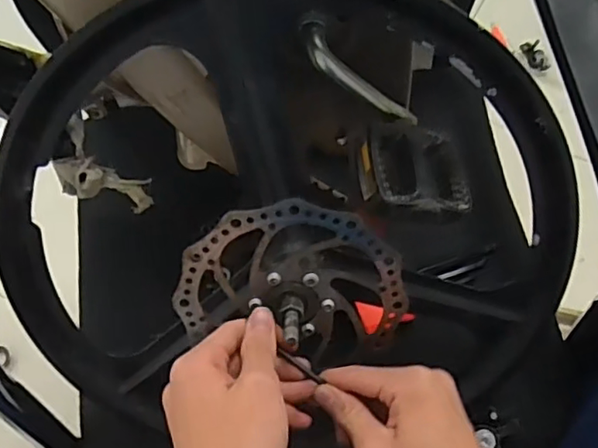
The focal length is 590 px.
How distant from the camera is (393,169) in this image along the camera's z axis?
16.98 inches

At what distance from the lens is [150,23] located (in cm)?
35.9

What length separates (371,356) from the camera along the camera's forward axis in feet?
1.358

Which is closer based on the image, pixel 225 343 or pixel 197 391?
pixel 197 391

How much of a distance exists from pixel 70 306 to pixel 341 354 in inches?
12.96

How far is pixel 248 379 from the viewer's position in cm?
32.9

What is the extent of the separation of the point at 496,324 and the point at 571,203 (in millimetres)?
119

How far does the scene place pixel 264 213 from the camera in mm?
367

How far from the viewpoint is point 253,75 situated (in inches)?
14.45

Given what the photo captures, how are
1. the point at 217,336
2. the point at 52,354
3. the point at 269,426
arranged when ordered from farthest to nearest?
the point at 52,354 > the point at 217,336 > the point at 269,426

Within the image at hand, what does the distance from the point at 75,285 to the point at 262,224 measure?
33.5cm

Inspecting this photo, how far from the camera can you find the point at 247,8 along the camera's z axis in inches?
13.61

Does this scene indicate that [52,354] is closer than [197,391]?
No

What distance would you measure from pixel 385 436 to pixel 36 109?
11.54 inches

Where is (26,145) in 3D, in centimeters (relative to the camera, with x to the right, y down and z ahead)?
(-17.7, -5.1, 39.5)

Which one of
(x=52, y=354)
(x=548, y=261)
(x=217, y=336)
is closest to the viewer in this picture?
(x=217, y=336)

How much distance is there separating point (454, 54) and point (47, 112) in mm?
260

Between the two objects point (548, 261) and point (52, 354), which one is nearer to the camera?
point (548, 261)

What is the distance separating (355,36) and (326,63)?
0.032 m

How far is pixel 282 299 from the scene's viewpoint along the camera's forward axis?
0.397 m

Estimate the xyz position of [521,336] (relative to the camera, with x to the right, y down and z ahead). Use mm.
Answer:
(181, 92, 471)

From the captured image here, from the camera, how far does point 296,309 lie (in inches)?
15.19

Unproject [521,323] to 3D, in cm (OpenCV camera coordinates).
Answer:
(17.8, 7.9, 46.3)
